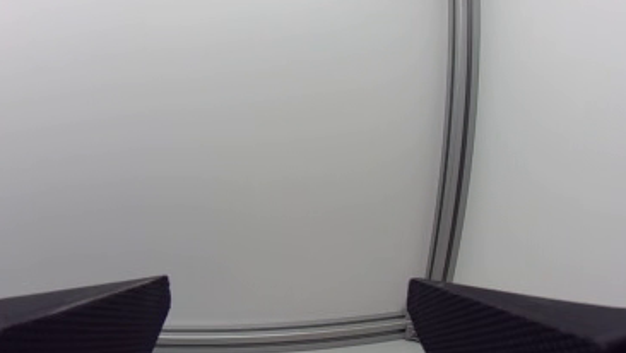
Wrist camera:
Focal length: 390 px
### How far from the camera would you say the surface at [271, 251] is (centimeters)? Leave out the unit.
62.1

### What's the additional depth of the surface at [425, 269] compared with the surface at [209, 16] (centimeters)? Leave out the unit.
16.7

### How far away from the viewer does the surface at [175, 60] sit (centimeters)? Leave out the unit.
52.2

